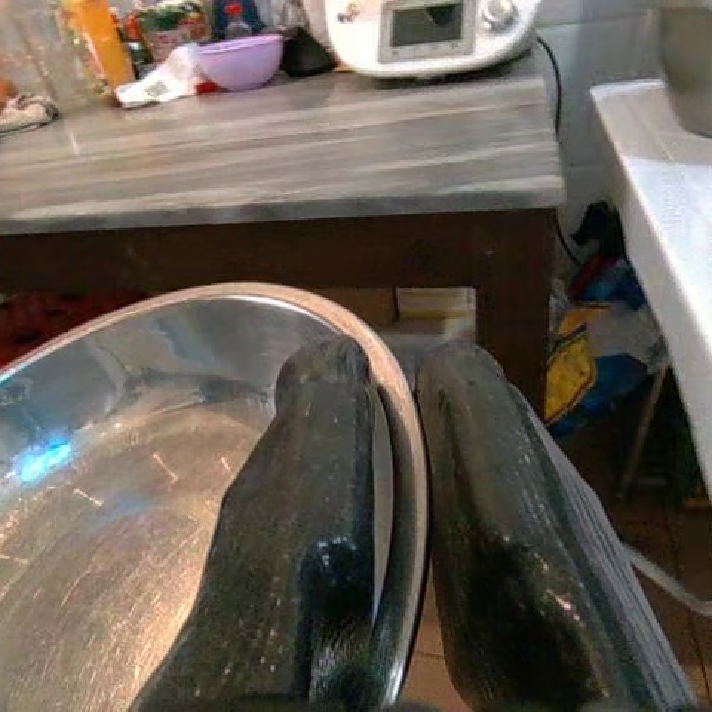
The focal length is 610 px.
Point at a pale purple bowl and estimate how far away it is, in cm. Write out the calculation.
Location: (242, 63)
Edge pixels: (203, 70), (280, 57)
Size in pixels = √((280 - 203)² + (70 - 57)²) = 78 px
Real size ≈ 11.8 cm
Distance = focal length · real size / size in pixels = 610 · 11.8 / 78 = 92.3 cm
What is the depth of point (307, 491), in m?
0.063
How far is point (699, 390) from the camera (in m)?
0.240
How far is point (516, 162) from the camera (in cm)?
45.8
